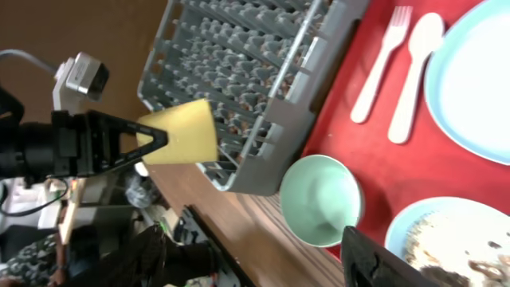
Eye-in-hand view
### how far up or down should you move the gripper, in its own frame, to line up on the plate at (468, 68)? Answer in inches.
up 1.1 inches

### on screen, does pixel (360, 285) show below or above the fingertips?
below

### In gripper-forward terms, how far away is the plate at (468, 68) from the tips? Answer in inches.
8.7 inches

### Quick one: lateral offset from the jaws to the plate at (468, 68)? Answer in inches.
right 9.3 inches

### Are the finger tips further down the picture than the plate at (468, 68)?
yes

